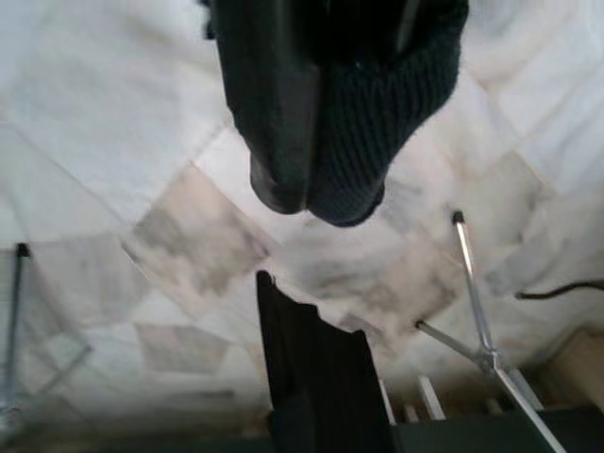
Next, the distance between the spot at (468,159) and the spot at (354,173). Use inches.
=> 37.1 in
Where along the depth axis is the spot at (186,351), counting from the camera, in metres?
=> 0.826 m
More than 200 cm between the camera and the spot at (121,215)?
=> No
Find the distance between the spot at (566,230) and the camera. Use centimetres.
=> 84.9 cm
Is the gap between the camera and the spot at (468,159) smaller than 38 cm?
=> No
